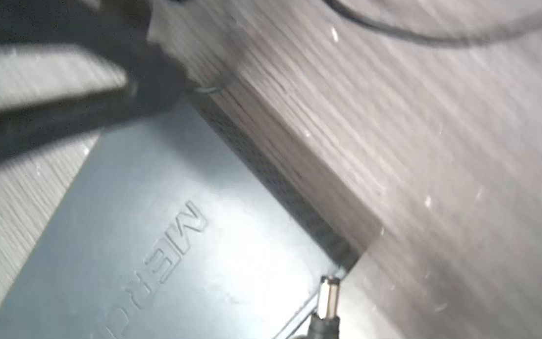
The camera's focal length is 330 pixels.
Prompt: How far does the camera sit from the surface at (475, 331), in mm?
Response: 102 millimeters

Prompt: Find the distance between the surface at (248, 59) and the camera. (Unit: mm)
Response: 145 millimeters

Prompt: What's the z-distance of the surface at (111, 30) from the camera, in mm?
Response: 92 millimeters

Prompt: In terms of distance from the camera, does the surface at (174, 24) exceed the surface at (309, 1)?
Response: yes

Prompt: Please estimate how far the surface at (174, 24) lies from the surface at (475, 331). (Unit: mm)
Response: 169 millimeters

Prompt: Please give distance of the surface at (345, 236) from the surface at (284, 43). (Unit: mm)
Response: 76 millimeters

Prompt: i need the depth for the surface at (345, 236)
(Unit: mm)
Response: 125 millimeters

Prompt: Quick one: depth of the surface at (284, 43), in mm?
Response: 138 millimeters

